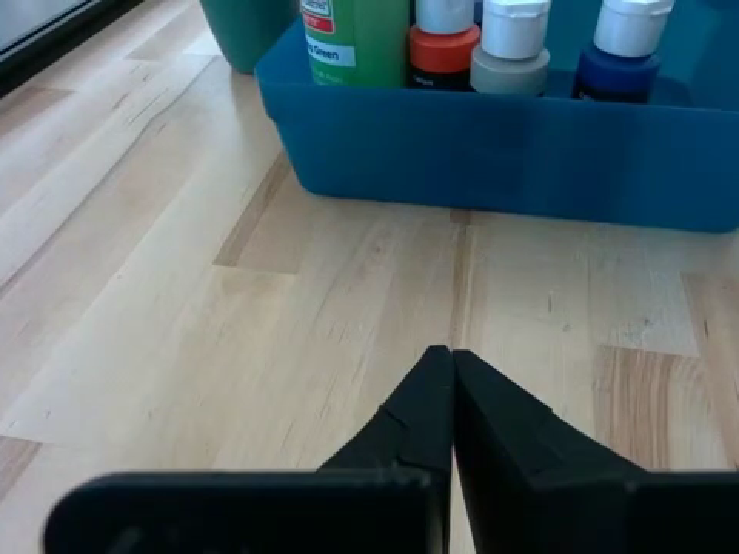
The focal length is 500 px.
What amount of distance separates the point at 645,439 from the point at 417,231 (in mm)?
138

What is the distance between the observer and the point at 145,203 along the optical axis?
0.936 feet

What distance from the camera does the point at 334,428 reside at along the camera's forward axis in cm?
18.5

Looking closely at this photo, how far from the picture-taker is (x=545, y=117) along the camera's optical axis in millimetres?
205

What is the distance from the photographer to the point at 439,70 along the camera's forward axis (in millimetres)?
229

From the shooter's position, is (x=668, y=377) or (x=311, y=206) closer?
(x=668, y=377)

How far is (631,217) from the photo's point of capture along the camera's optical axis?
0.239 m

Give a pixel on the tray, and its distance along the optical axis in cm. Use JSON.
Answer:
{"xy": [555, 146], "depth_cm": 21.5}

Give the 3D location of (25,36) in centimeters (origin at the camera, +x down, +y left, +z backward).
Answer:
(-19.5, 27.8, -42.3)

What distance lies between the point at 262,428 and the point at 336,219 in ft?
0.387

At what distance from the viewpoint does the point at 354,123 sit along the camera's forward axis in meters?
0.230

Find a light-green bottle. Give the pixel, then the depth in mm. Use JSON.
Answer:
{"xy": [356, 39], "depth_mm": 214}

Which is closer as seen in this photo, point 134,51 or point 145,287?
point 145,287

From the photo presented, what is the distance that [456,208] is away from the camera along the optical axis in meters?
0.262

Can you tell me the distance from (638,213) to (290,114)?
174 mm

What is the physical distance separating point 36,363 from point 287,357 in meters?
0.106

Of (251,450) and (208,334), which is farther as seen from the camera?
(208,334)

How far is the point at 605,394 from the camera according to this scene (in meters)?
0.184

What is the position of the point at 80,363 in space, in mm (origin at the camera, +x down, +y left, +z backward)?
(36, 120, -215)
